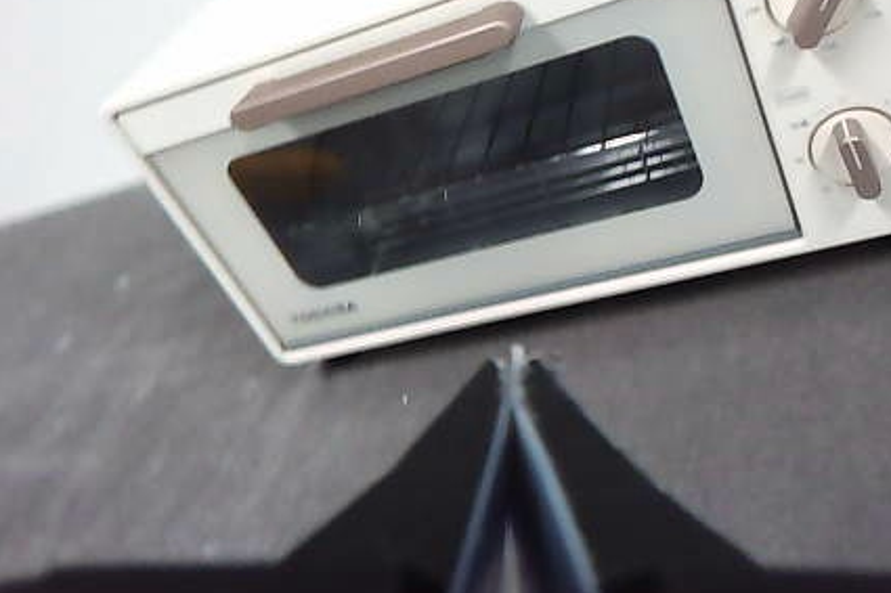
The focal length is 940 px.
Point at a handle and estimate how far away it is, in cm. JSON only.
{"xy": [460, 40], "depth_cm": 37.4}
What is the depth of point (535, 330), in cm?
51.5
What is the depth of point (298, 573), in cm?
5.8
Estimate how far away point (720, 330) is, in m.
0.460
